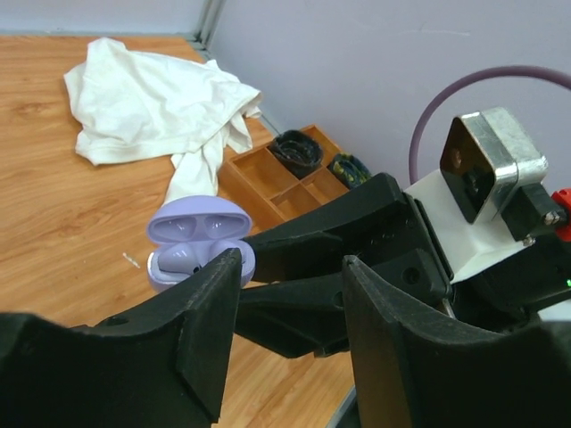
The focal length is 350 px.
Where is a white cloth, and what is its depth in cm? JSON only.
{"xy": [141, 104], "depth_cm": 51.3}
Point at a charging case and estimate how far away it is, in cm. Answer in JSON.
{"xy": [205, 222], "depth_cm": 15.7}
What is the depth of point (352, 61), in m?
0.64
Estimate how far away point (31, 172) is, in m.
0.41
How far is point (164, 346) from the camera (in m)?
0.07
